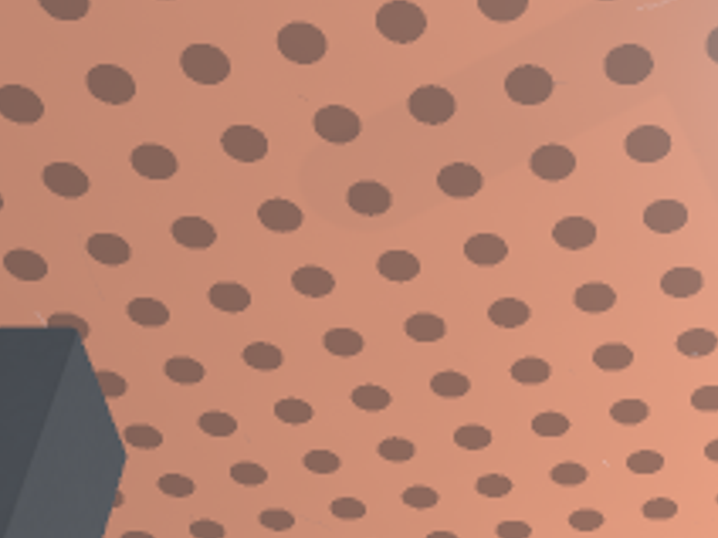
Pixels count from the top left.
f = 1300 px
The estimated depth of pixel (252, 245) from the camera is 14.7 inches.
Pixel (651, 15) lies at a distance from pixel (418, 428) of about 6.6 inches.
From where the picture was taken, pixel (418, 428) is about 16.5 inches away.
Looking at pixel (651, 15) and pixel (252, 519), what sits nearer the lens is pixel (651, 15).
